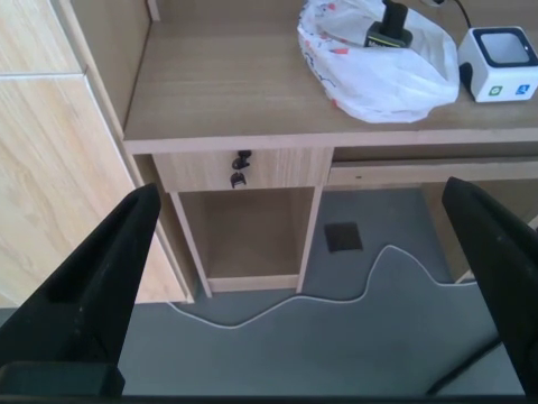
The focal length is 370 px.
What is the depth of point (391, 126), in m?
0.566
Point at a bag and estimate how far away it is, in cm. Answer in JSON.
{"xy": [386, 83], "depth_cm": 52.9}
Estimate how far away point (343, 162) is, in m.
0.647
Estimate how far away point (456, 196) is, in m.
0.123
